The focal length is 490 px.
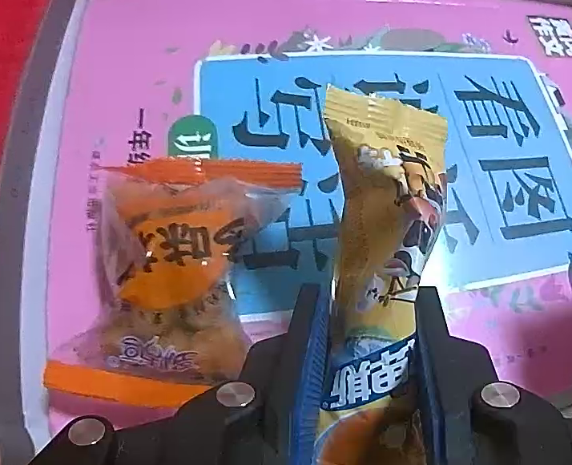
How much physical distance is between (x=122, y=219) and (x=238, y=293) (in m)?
0.048

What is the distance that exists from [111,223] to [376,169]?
82 millimetres

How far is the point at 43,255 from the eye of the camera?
6.48 inches

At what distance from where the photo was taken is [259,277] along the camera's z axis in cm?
16.9

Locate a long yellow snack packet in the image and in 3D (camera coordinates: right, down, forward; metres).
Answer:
(384, 184), at (0.023, -0.011, 0.112)

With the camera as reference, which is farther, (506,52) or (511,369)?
(506,52)

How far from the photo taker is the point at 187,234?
12.7 cm

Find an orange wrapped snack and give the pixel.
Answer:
(175,256)

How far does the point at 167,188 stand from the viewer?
0.144 m

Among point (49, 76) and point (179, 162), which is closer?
point (179, 162)

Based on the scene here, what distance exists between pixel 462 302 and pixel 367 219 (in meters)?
0.075

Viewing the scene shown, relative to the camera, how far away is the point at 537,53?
0.224 meters

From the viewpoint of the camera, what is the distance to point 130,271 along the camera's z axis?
12.8cm

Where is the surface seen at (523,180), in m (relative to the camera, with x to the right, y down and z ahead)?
(0.100, -0.021, 0.192)

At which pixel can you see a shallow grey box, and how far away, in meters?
(42, 136), 0.174 meters

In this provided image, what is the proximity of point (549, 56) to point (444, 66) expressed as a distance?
69 mm

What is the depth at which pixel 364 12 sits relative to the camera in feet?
0.731

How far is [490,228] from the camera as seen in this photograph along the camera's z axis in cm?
18.2

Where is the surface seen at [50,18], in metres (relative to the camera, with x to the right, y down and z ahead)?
(-0.102, -0.084, 0.177)

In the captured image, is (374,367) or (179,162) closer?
(374,367)
